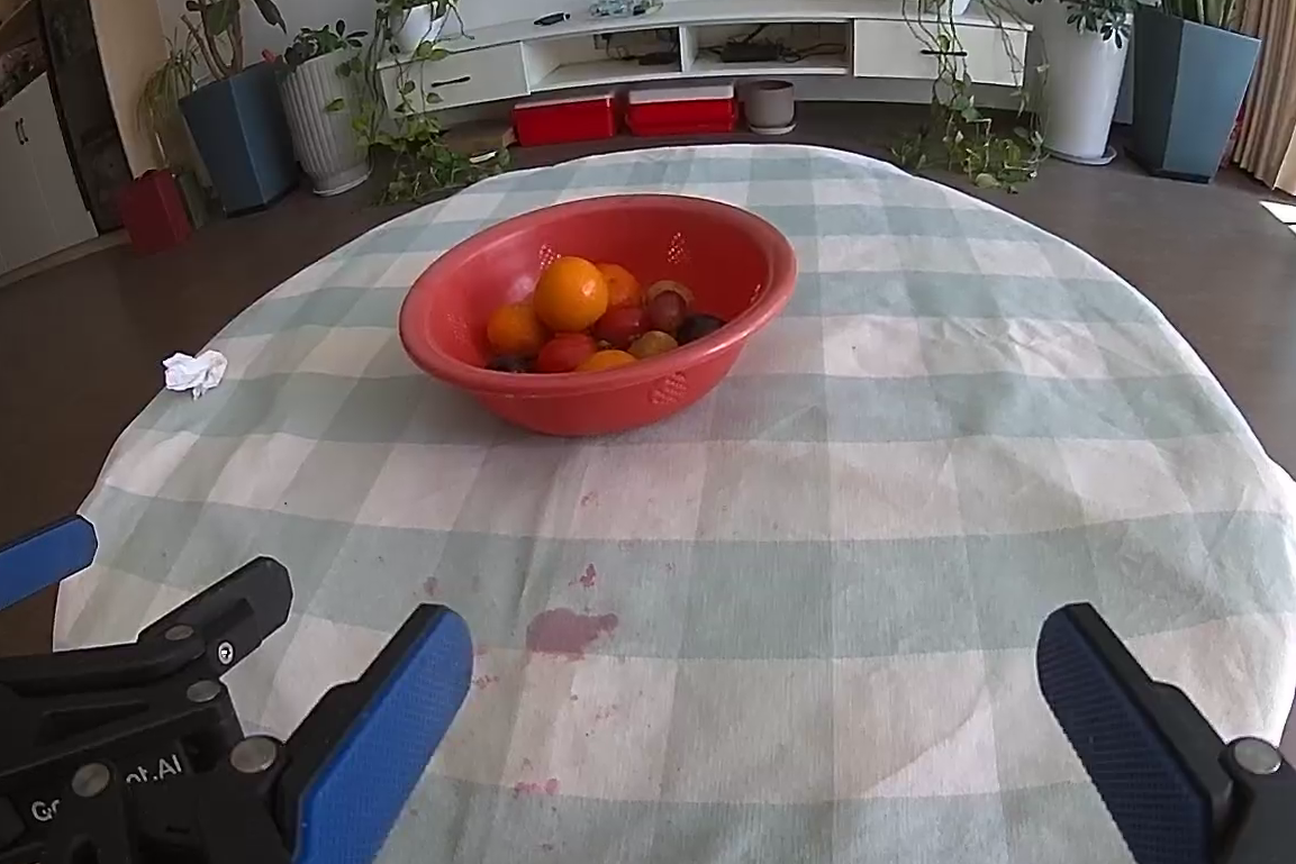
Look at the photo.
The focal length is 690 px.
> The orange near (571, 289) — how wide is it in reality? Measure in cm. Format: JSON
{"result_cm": 3.9}
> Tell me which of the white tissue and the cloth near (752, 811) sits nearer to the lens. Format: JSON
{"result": "cloth"}
